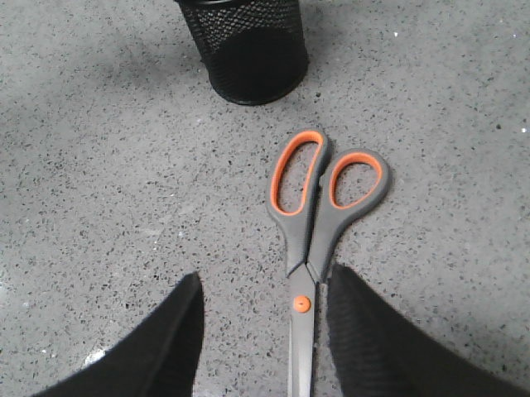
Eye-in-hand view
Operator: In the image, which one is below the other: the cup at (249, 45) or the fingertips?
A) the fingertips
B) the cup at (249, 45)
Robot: A) the fingertips
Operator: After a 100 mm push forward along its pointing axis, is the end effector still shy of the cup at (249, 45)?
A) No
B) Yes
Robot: B) Yes
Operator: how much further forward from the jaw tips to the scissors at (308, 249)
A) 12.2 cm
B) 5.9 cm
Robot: A) 12.2 cm
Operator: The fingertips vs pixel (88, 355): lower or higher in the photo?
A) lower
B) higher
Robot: B) higher
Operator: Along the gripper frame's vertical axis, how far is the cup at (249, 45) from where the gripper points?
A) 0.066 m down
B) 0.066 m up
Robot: B) 0.066 m up
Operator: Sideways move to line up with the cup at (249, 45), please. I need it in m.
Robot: 0.010 m to the left
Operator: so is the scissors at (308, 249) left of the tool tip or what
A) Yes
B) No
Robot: B) No
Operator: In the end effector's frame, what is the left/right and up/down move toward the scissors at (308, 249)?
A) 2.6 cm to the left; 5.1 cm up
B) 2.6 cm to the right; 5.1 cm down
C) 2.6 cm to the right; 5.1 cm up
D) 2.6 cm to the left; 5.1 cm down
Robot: B) 2.6 cm to the right; 5.1 cm down
